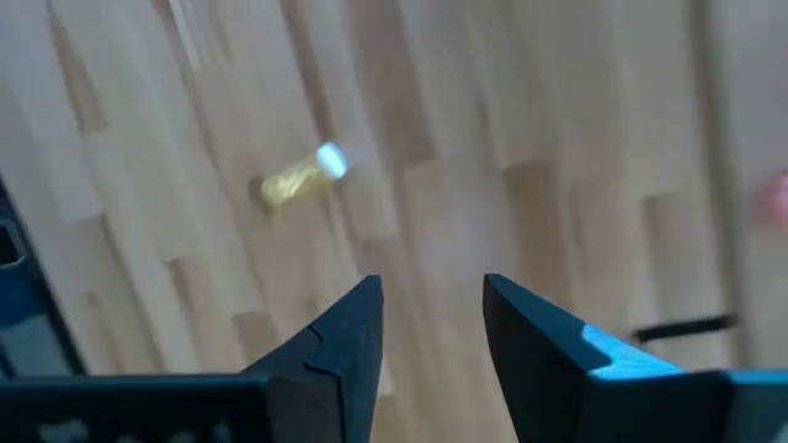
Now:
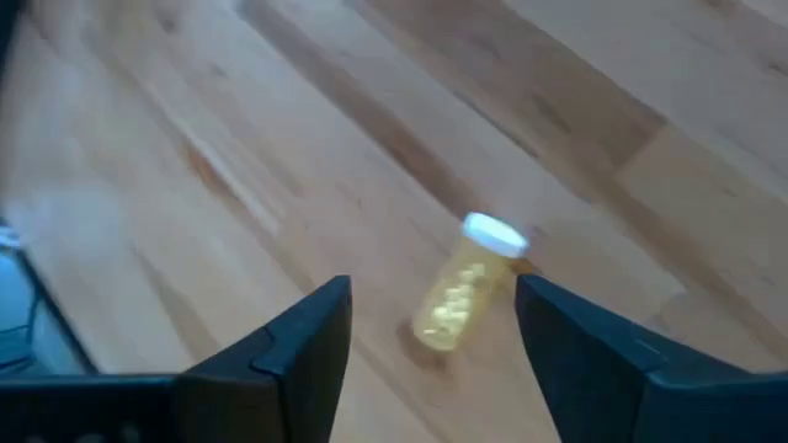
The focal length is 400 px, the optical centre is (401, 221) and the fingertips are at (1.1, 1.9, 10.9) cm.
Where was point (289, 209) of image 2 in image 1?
[215, 65]
